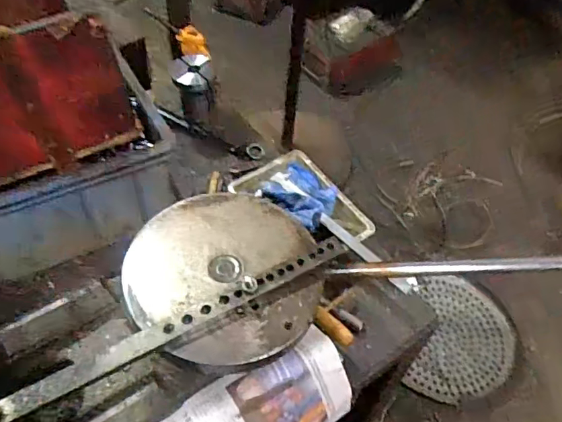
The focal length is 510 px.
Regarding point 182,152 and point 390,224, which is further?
point 390,224

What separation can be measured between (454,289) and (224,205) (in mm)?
1099

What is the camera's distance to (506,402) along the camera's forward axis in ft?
4.320

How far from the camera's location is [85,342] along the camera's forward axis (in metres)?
0.486

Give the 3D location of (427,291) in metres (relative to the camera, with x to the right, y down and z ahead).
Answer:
(0.420, 0.231, 1.453)

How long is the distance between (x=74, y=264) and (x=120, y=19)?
0.525 meters

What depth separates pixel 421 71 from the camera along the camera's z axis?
2284 millimetres

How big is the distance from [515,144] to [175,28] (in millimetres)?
1415

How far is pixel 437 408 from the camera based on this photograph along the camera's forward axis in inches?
50.85

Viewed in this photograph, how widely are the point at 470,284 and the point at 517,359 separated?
0.229 meters

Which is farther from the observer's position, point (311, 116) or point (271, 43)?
point (271, 43)

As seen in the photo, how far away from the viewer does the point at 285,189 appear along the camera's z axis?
2.140 ft

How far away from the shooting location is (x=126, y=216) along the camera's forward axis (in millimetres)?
654

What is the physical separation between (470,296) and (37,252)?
118.7cm

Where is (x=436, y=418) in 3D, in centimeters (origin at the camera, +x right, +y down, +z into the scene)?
(39.3, 52.4, 127.7)

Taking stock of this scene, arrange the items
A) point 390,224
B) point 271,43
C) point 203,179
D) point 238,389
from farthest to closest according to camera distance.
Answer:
1. point 271,43
2. point 390,224
3. point 203,179
4. point 238,389

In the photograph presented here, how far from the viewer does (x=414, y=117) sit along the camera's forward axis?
2294mm

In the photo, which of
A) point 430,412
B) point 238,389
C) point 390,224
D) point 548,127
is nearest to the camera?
point 238,389

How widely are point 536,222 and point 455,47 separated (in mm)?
965

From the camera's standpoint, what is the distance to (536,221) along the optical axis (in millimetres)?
1765

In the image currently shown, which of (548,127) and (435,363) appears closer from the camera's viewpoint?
(435,363)

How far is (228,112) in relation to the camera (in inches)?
33.30

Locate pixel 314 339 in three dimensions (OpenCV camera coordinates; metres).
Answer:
(0.036, 0.138, 0.541)
